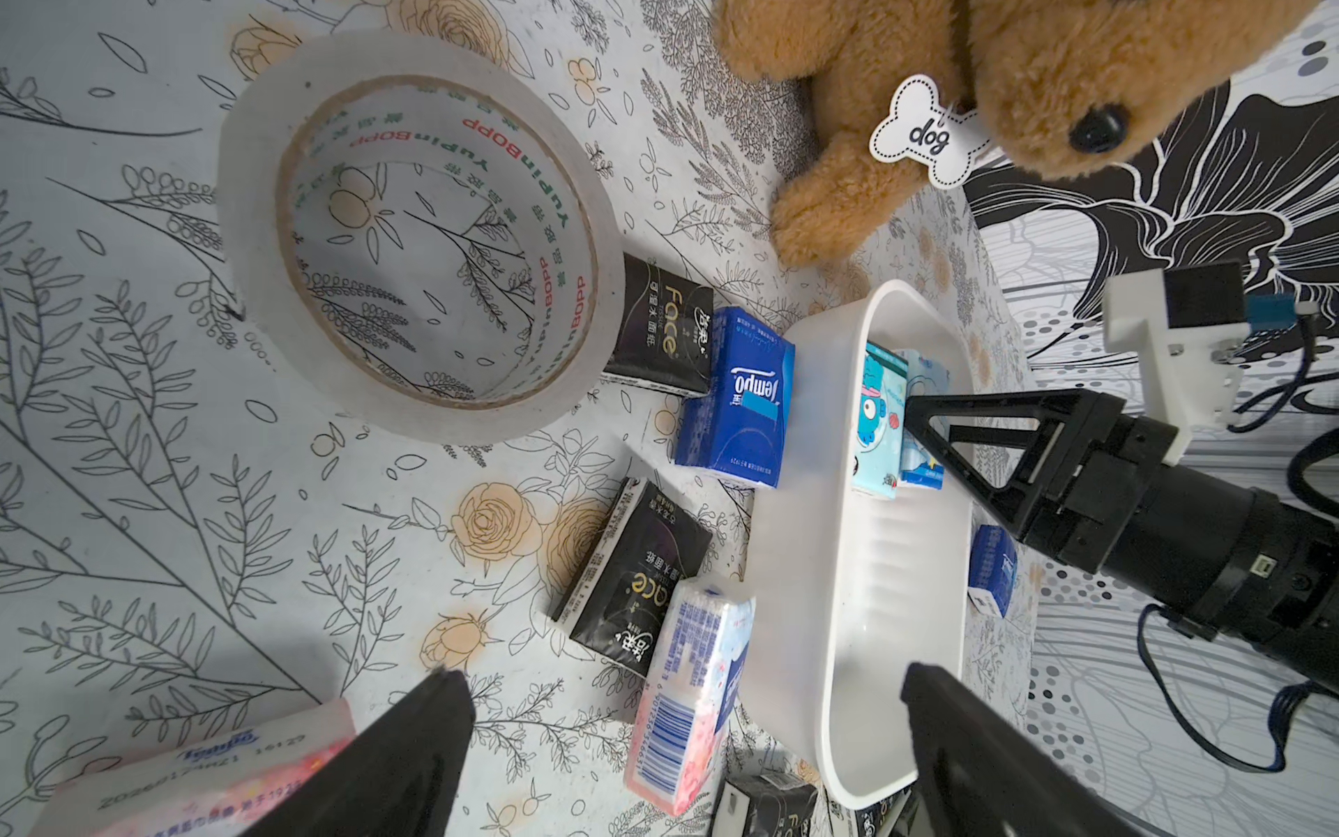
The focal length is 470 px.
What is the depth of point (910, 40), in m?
0.214
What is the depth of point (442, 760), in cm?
9.4
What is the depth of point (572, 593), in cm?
18.3
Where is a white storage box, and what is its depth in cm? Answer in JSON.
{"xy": [858, 565], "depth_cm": 34.3}
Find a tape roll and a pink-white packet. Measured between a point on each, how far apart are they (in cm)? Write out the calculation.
Tape roll: at (415, 213), depth ≈ 15.8 cm
Pink-white packet: at (690, 690), depth ≈ 17.8 cm
Gap across the image ≈ 18.5 cm
Depth gap = 17.8 - 15.8 = 2.0 cm
Total distance = sqrt(gap across the image^2 + depth gap^2) = sqrt(18.5^2 + 2.0^2) = 18.6 cm
